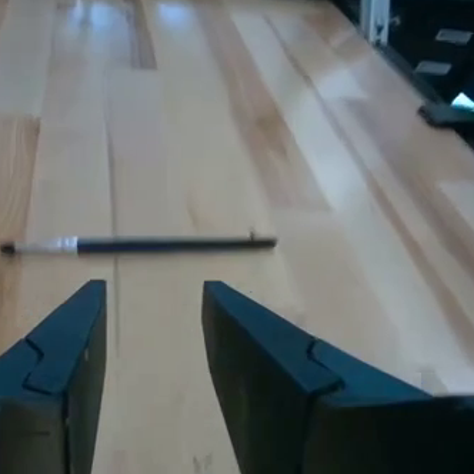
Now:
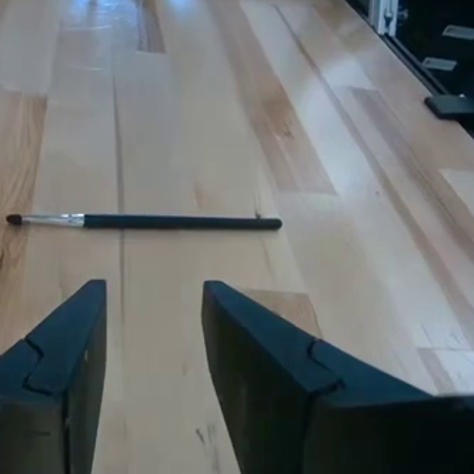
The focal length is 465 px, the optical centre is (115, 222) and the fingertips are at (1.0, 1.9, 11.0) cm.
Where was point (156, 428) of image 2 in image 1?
[152, 457]
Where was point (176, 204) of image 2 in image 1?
[170, 226]
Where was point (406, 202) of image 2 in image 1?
[401, 215]
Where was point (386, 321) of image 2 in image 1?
[382, 337]
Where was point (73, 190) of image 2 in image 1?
[67, 216]
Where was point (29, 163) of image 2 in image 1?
[22, 189]
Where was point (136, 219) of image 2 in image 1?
[130, 242]
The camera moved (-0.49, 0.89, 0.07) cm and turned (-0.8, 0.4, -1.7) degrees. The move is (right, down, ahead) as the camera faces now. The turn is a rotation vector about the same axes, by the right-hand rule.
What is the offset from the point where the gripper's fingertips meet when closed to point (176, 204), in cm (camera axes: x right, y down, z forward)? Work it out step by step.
Match in image 1: (170, 226)
Lens distortion: small
Corrected for the turn = (170, 226) rotated by (0.8, -0.4, 1.7) degrees = (167, 221)
Disparity in y = 221 - 204 = 17 px
Pixels from centre = 221 - 222 = -1 px
Depth = (focal length * move down - pixels from centre * move ahead) / disparity = (465 * 0.89 - (-1) * 0.07) / 17 = (413.85 - (-0.07)) / 17 = 413.92 / 17 = 24.3 cm
Right of the camera = (x - centre x) * depth / focal length = (176 - 115) * 24.3 / 465 = 3.2 cm
Down from the camera = (y - centre y) * depth / focal length = (204 - 222) * 24.3 / 465 = -0.9 cm
From the fingertips = (right, down, depth) - fingertips = (3.2, -0.9, 24.3) - (1.0, 1.9, 11.0) = (2.2, -2.8, 13.3) cm
Between the fingers? no
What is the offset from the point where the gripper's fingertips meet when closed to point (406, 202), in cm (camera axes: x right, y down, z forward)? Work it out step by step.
Match in image 1: (401, 215)
Lens distortion: small
Corrected for the turn = (401, 215) rotated by (0.8, -0.4, 1.7) degrees = (397, 217)
Disparity in y = 217 - 202 = 15 px
Pixels from centre = 217 - 222 = -5 px
Depth = (focal length * move down - pixels from centre * move ahead) / disparity = (465 * 0.89 - (-5) * 0.07) / 15 = (413.85 - (-0.35)) / 15 = 414.2 / 15 = 27.6 cm
Right of the camera: about 17.5 cm
Down from the camera: about -1.3 cm
From the fingertips = (right, down, depth) - fingertips = (17.5, -1.3, 27.6) - (1.0, 1.9, 11.0) = (16.5, -3.2, 16.6) cm
Between the fingers? no
